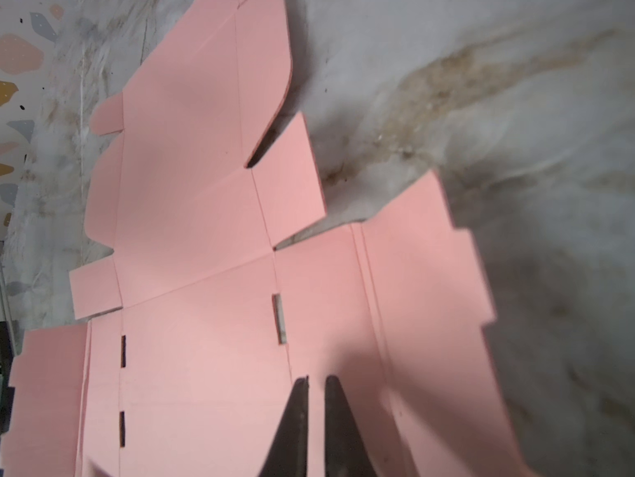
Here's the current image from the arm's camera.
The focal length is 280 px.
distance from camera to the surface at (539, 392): 0.073 metres
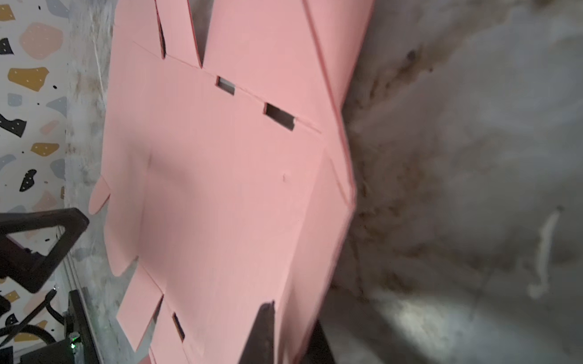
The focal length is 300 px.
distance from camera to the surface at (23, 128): 0.517 metres
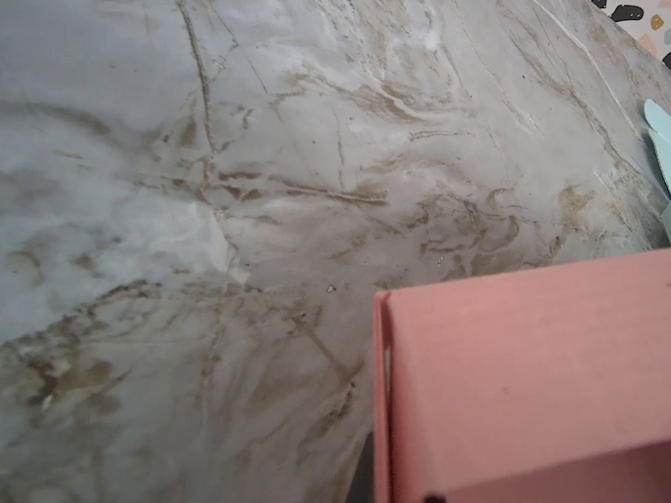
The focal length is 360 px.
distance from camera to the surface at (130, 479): 0.116 metres
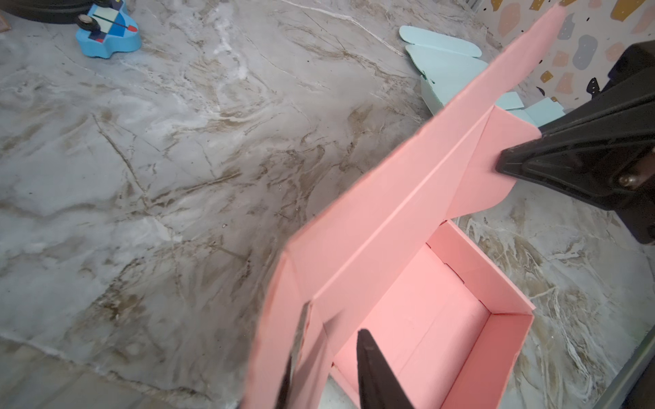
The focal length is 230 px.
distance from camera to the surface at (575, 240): 0.337 metres
